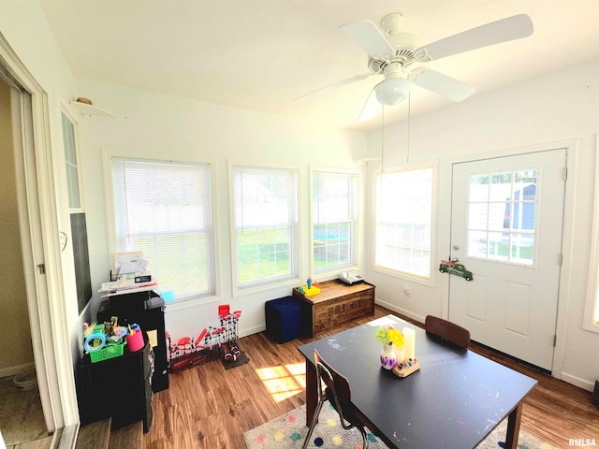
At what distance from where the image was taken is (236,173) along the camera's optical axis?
286cm

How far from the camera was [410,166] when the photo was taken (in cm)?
327

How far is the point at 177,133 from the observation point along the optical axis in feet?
8.16

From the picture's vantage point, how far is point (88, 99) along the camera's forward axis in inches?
81.7

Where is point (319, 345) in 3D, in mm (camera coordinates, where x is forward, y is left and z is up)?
(1711, -134, -809)

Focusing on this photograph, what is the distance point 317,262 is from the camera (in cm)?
357

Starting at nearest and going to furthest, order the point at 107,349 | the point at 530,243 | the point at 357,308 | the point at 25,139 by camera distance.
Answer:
1. the point at 25,139
2. the point at 107,349
3. the point at 530,243
4. the point at 357,308

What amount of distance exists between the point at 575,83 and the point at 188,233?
3589 mm

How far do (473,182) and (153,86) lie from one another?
10.6 feet

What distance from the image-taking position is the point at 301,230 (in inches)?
131

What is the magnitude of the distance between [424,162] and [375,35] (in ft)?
7.46

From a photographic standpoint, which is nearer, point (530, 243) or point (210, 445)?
point (210, 445)

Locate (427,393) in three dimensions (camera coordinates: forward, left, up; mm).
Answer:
(1270, -633, -837)

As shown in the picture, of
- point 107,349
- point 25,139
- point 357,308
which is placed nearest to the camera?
point 25,139

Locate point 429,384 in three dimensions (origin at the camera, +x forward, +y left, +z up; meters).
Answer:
(1.33, -0.67, -0.83)

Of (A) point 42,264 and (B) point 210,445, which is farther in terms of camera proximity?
(B) point 210,445

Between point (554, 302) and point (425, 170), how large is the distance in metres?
1.76

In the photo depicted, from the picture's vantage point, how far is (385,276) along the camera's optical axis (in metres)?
3.76

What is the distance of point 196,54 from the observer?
1.82 meters

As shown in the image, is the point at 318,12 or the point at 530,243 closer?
the point at 318,12

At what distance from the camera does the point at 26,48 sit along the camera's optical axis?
117cm

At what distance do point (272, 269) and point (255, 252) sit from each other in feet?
1.13

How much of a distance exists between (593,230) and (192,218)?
3.47 meters
